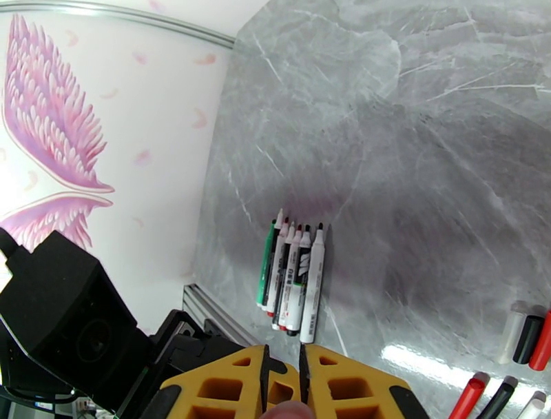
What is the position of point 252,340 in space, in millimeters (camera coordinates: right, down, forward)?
(-47, 199, 417)

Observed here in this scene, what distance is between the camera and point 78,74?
557mm

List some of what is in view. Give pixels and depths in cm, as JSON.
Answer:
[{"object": "grey marble-look table", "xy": [414, 137], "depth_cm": 23.4}]

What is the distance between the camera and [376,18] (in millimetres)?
281

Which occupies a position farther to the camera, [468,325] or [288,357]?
[288,357]

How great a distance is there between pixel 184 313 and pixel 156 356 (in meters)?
0.03

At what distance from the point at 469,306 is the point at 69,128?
2.771ft

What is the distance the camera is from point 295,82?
41.4 centimetres

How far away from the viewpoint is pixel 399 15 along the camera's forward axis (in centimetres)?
24.9

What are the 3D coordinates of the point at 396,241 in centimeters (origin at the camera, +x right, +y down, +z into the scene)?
(9.9, 2.7, 24.0)

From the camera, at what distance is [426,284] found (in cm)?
20.7

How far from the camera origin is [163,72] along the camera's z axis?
68.9 centimetres

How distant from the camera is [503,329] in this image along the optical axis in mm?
142

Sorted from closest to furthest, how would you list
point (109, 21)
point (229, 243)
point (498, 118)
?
1. point (498, 118)
2. point (229, 243)
3. point (109, 21)

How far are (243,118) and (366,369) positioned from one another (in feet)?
1.83

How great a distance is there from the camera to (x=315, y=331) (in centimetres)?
30.8

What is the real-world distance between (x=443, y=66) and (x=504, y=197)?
0.429 ft

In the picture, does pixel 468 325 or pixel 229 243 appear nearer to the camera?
pixel 468 325
